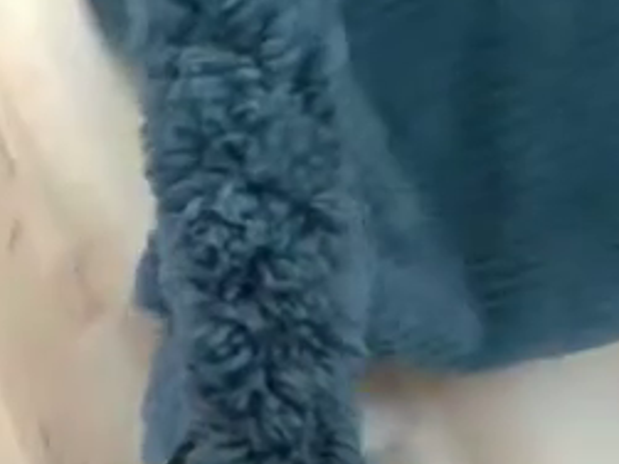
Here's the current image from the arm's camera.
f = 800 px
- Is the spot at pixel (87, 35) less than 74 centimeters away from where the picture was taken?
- yes
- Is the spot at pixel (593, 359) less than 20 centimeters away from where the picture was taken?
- no
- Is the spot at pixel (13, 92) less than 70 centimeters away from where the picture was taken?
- yes
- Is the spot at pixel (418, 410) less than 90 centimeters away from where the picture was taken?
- yes
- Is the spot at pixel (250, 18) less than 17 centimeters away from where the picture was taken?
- yes
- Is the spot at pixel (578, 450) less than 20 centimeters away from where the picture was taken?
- no
